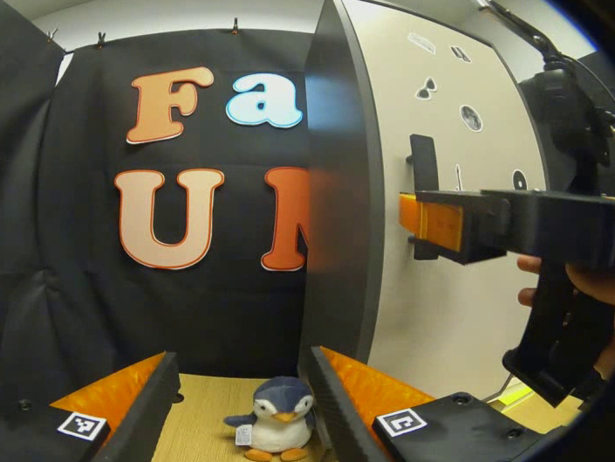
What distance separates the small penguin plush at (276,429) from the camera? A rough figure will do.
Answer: About 37 cm
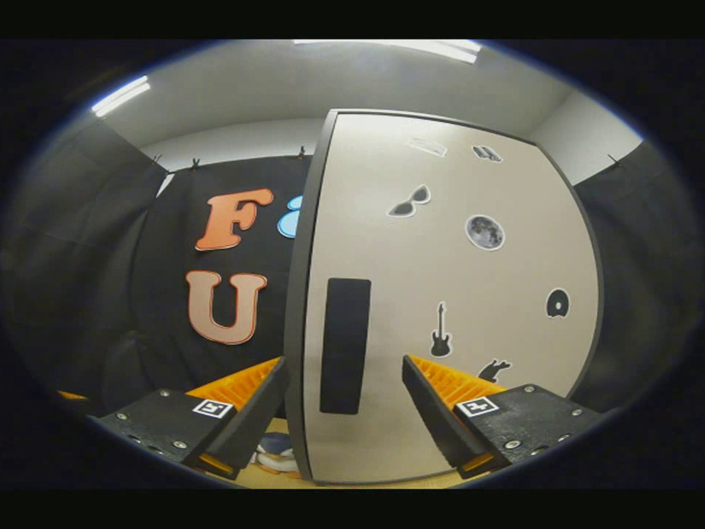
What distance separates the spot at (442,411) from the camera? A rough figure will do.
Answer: About 7 cm
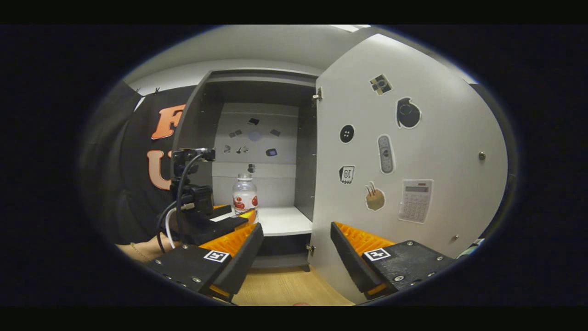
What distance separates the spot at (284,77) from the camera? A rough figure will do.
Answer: About 44 cm
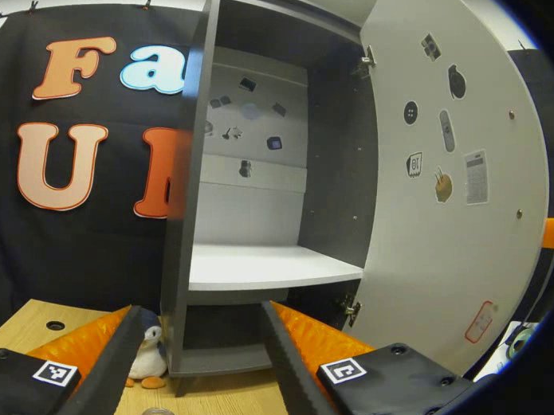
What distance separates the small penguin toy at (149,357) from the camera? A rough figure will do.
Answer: About 37 cm
